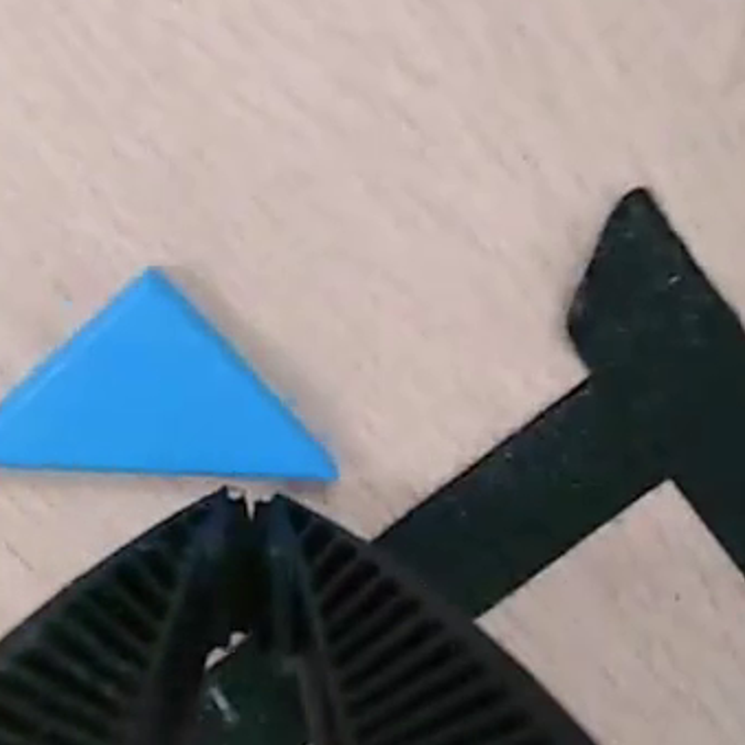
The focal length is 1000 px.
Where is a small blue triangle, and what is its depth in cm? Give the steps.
Location: (143, 394)
Edge pixels: (142, 471), (150, 269)
Size in the image = sqrt((150 - 142)^2 + (471 - 269)^2) = 202 px
Actual size ≈ 2.5 cm
Depth = focal length * actual size / size in the image = 1000 * 2.5 / 202 = 12.4 cm
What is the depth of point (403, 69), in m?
0.121
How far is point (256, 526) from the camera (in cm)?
12.8
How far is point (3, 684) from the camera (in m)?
0.095
